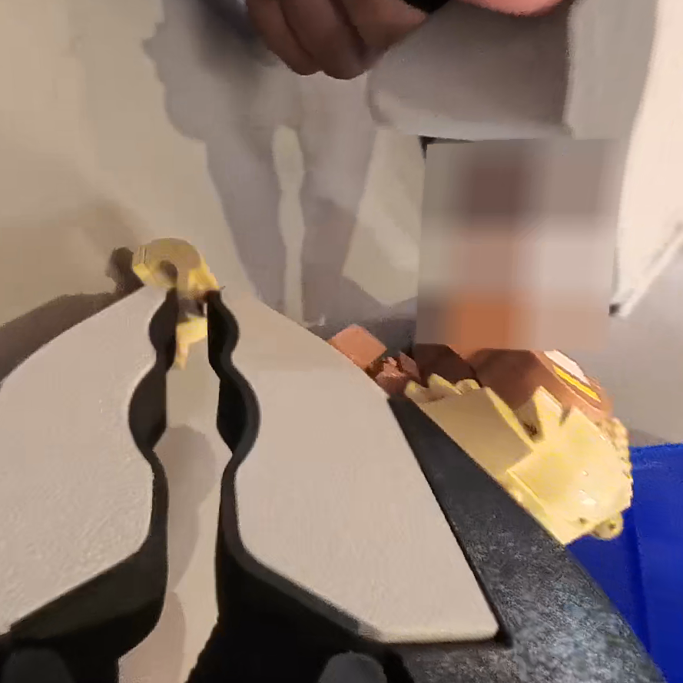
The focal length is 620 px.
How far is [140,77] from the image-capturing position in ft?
0.58

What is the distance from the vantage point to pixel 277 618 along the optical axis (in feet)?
0.23

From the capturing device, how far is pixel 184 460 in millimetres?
160

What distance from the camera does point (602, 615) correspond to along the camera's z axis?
0.247ft

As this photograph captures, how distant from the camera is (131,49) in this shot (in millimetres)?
176

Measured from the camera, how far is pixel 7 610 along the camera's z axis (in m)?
0.06

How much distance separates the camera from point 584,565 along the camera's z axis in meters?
0.21
